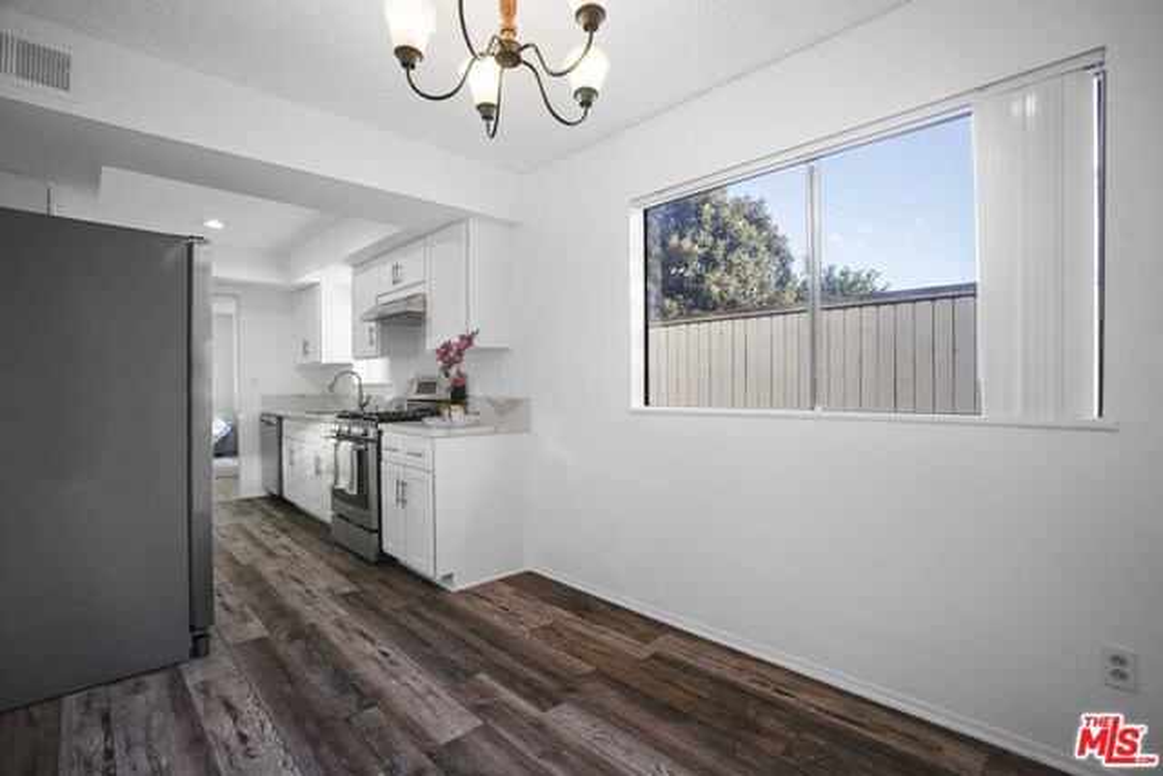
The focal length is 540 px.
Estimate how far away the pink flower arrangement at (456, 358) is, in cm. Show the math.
Edge pixels: (465, 331), (452, 388)
Physical size ~ 36.9 cm
Apparent size = sqrt((465 - 452)**2 + (388 - 331)**2) = 58 px
Depth = focal length * physical size / apparent size = 540 * 36.9 / 58 = 343.6 cm
